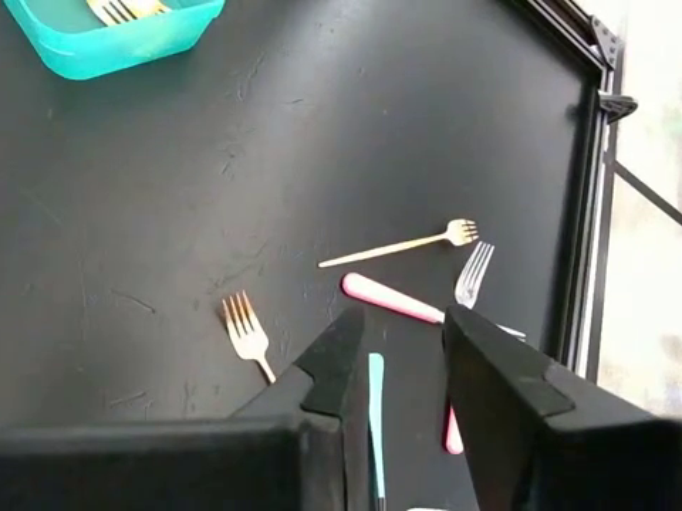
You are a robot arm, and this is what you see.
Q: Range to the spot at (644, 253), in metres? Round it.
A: approx. 2.11 m
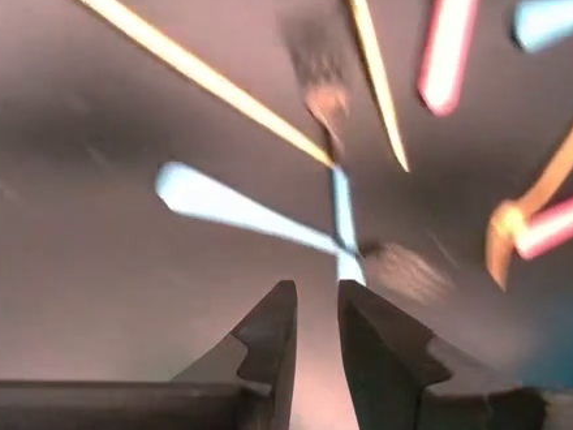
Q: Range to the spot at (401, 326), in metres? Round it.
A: approx. 0.08 m
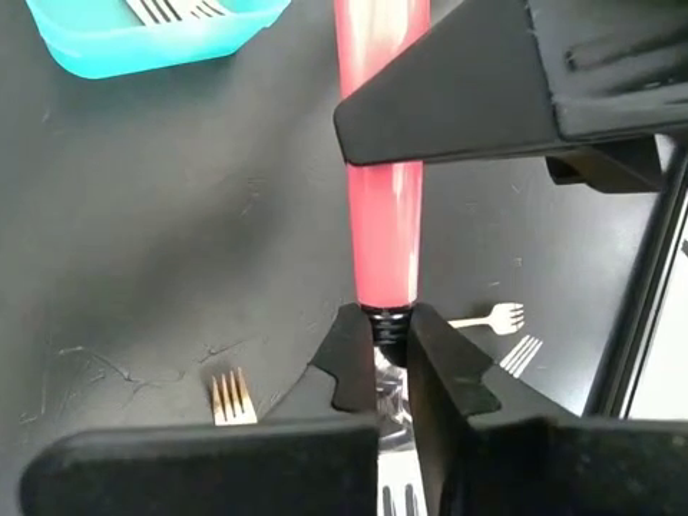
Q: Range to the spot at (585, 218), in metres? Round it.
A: approx. 0.46 m
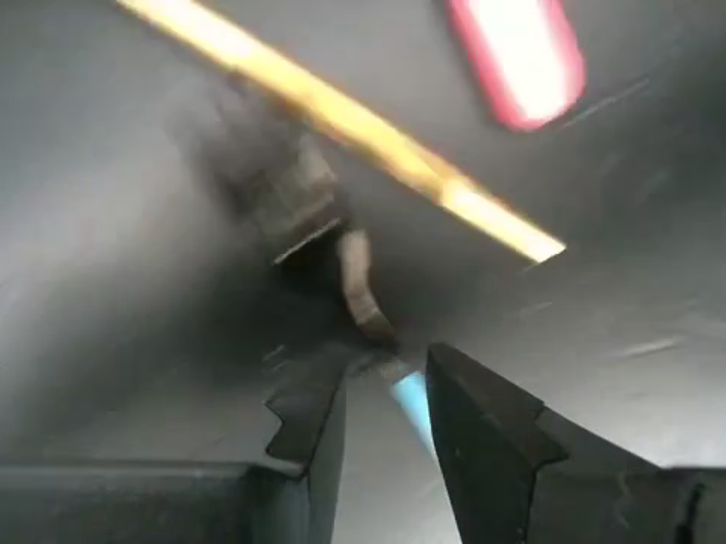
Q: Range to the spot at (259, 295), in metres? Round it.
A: approx. 0.11 m
